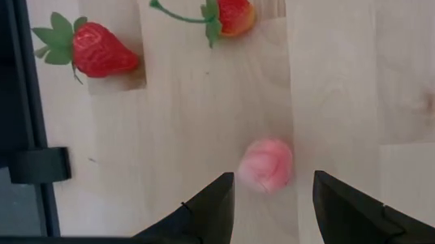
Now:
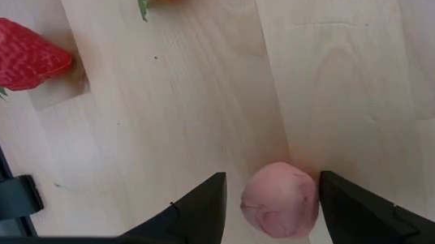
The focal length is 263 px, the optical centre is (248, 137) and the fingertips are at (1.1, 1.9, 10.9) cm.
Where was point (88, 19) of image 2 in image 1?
[159, 37]
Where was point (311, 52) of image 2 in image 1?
[319, 89]
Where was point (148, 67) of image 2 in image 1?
[200, 79]
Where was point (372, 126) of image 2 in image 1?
[351, 143]
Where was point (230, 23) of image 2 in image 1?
[268, 61]
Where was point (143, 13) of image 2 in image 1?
[211, 42]
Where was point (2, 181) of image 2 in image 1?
[36, 150]
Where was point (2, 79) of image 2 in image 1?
[88, 67]
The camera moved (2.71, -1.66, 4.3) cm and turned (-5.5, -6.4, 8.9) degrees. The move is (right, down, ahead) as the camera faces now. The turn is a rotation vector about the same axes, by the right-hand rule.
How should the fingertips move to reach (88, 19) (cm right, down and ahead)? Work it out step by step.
Match in image 1: (159, 37)
Lens distortion: small
With the camera's turn undone = (159, 37) rotated by (5.5, 6.4, -8.9) degrees = (172, 24)
Shift in x = 172 - 88 = 84 px
Pixels from centre = 172 - 248 = -76 px
Depth = (focal length * move right - pixels from centre * move ahead) / shift = (263 * 2.71 - (-76) * 4.3) / 84 = (712.73 - (-326.8)) / 84 = 1039.53 / 84 = 12.4 cm
Right of the camera ≈ -7.7 cm
Down from the camera ≈ -5.7 cm
From the fingertips = (right, down, depth) - fingertips = (-7.7, -5.7, 12.4) - (1.1, 1.9, 10.9) = (-8.8, -7.6, 1.5) cm
Is that point where the fingertips would close? no
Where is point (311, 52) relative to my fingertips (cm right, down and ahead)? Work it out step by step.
Match in image 1: (319, 89)
Lens distortion: small
With the camera's turn undone = (319, 89) rotated by (5.5, 6.4, -8.9) degrees = (343, 47)
Shift in x = 343 - 311 = 32 px
Pixels from centre = 343 - 248 = 95 px
Depth = (focal length * move right - pixels from centre * move ahead) / shift = (263 * 2.71 - 95 * 4.3) / 32 = (712.73 - 408.5) / 32 = 304.23 / 32 = 9.5 cm
Right of the camera = (x - centre x) * depth / focal length = (311 - 248) * 9.5 / 263 = 2.3 cm
Down from the camera = (y - centre y) * depth / focal length = (52 - 137) * 9.5 / 263 = -3.1 cm
From the fingertips = (right, down, depth) - fingertips = (2.3, -3.1, 9.5) - (1.1, 1.9, 10.9) = (1.2, -5.0, -1.4) cm
Is that point where the fingertips would close? no
